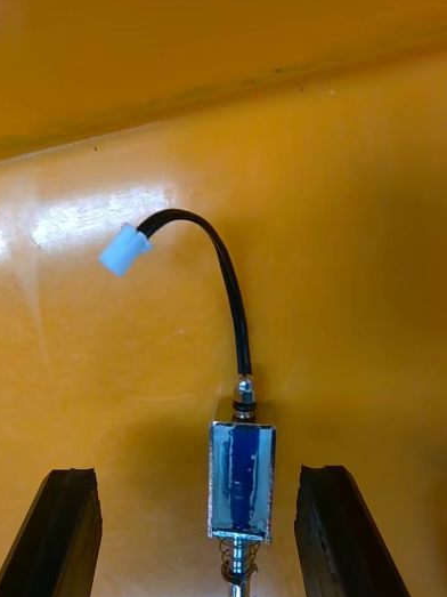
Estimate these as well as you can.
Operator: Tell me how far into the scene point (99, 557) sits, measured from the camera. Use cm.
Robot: 12.9 cm.
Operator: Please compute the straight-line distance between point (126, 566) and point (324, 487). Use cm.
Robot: Estimated: 7.0 cm.
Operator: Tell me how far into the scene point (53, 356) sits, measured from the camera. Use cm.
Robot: That's 12.2 cm.
